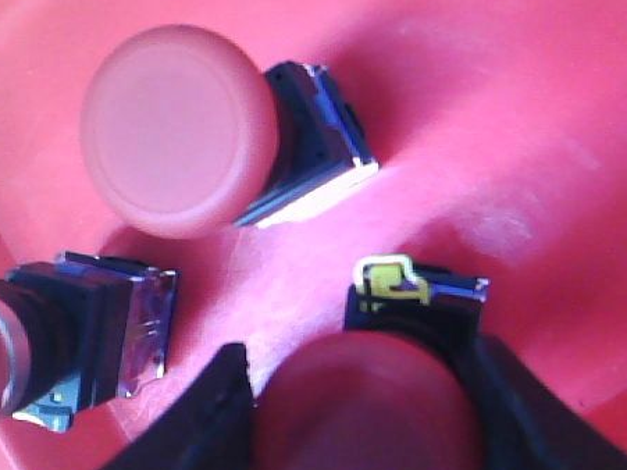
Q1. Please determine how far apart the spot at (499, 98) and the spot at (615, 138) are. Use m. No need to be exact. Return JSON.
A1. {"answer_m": 0.03}

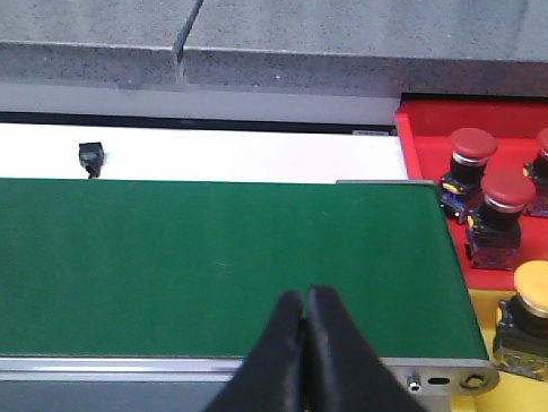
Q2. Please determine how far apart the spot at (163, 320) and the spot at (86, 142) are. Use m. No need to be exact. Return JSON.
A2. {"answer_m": 0.32}

